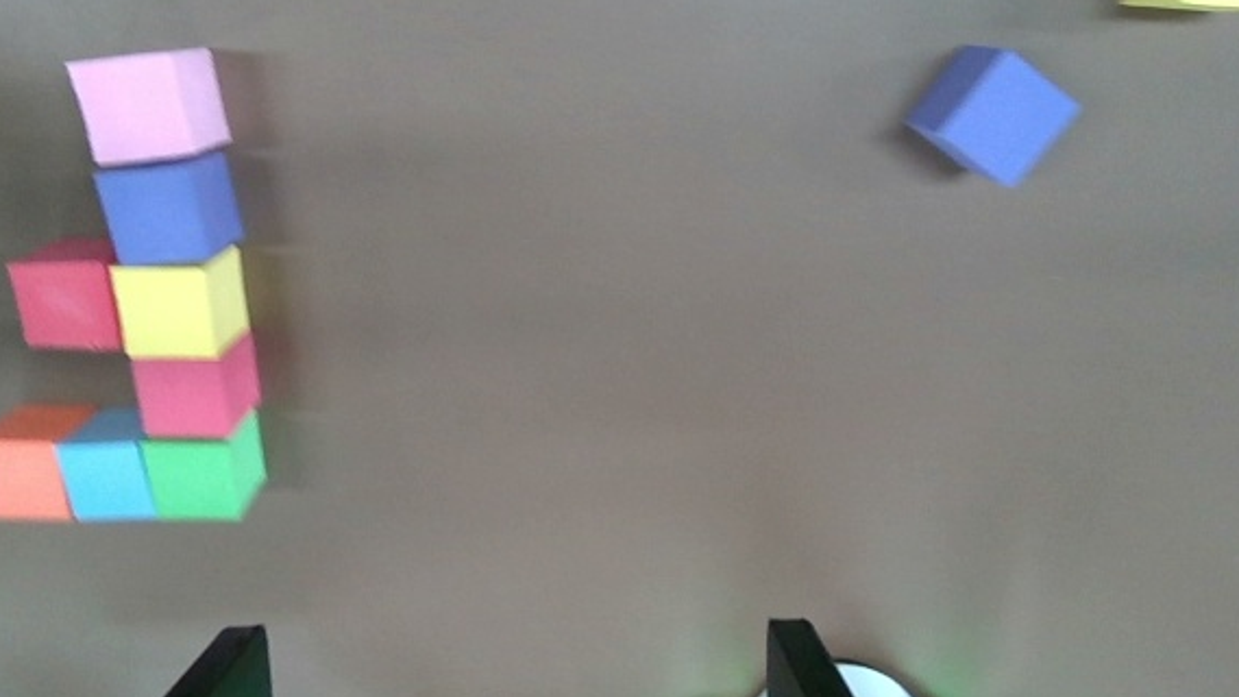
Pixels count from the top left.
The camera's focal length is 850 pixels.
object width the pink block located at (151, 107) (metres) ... 0.080
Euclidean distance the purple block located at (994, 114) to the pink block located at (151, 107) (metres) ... 0.503
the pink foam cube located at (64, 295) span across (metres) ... 0.063
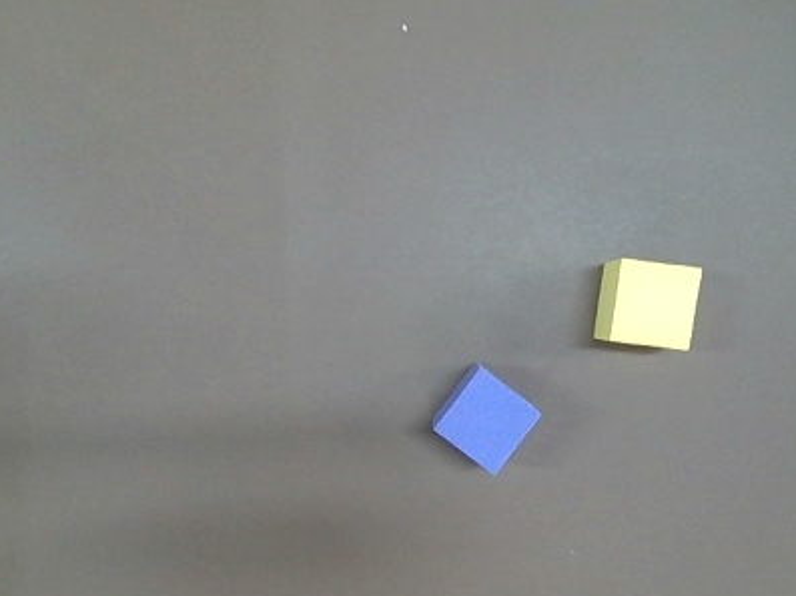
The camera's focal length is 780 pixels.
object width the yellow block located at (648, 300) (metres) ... 0.069
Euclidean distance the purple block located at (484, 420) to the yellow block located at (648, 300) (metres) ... 0.151
